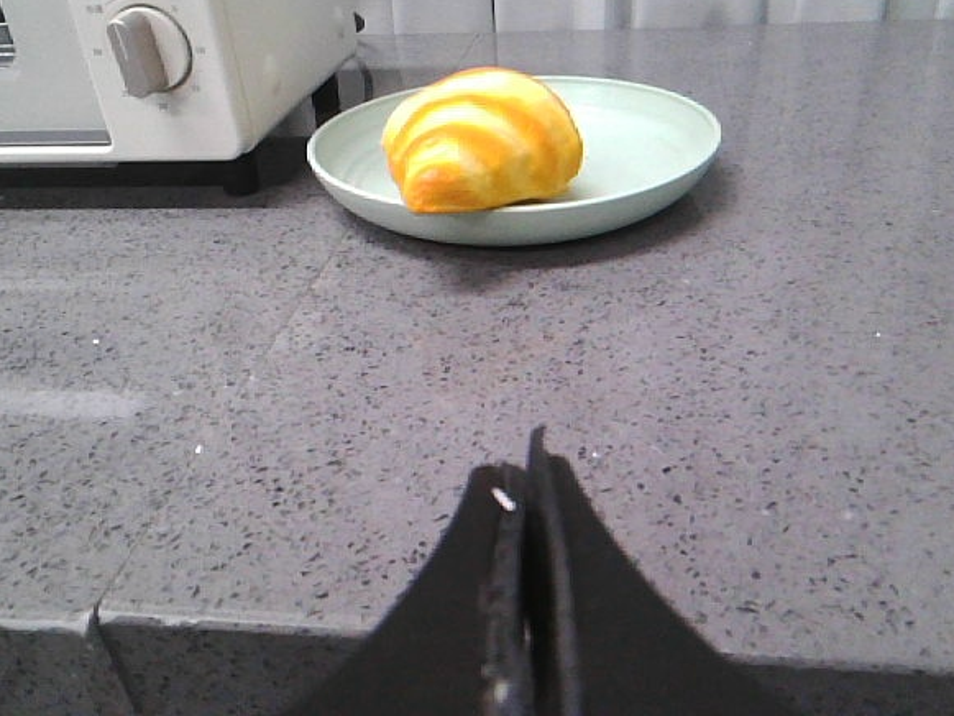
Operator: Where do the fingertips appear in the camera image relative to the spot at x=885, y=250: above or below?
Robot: below
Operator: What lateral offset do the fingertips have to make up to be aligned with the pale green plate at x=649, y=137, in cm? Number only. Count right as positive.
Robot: 6.9
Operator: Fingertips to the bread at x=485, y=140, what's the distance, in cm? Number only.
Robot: 20.5
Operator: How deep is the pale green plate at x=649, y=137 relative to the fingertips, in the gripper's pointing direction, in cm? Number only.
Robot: 33.0
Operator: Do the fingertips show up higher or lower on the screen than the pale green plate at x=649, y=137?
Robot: lower
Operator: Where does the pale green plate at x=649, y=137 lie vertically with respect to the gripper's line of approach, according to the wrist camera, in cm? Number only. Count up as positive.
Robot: 0.4
